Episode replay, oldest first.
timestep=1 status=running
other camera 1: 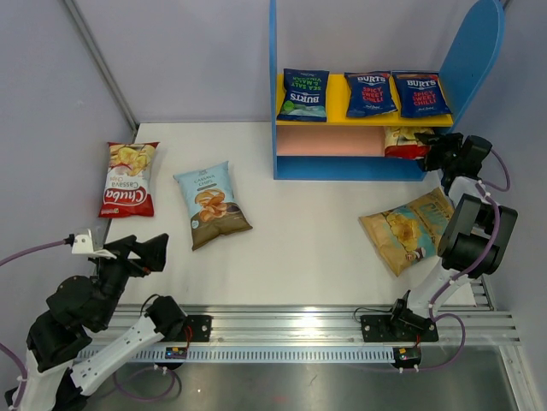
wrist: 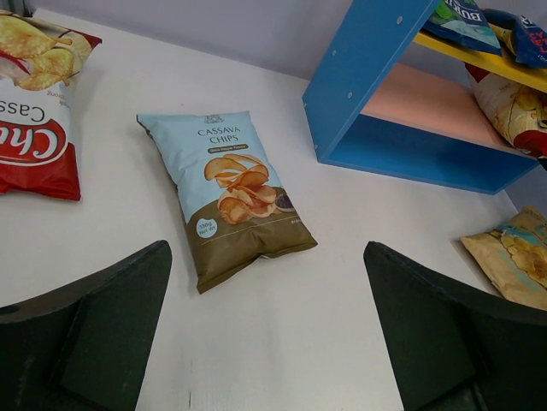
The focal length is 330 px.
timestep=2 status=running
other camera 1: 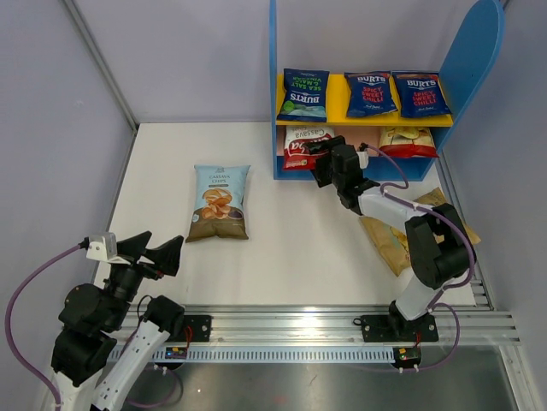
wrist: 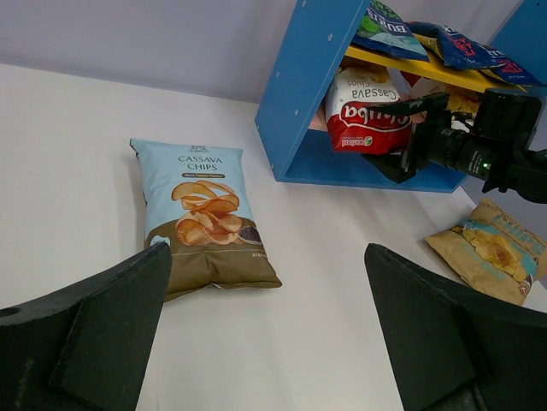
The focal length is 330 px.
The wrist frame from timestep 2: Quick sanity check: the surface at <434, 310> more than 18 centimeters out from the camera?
no
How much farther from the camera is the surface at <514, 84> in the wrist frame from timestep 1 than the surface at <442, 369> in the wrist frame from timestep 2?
57 centimeters
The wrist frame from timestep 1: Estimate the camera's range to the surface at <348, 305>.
49 centimeters
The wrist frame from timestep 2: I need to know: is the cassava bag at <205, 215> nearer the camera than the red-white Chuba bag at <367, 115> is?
yes
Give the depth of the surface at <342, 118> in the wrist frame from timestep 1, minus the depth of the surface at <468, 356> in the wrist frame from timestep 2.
52 centimeters
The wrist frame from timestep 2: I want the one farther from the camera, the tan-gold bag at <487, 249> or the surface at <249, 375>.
the tan-gold bag at <487, 249>
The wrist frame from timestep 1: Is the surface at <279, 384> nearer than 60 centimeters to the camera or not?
yes
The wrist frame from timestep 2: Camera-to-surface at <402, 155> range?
53 centimeters
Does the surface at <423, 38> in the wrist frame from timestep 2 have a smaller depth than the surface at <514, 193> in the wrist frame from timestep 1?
yes
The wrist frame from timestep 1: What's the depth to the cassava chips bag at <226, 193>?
44 centimeters
